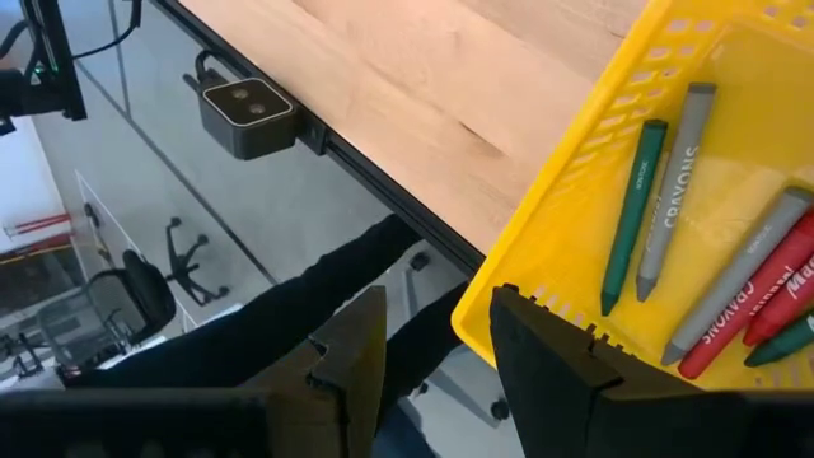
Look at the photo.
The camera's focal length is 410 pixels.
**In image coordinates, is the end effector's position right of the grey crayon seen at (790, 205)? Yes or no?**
no

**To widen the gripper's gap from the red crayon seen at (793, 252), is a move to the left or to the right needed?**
left

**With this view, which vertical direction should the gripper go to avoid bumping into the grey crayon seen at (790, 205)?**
down

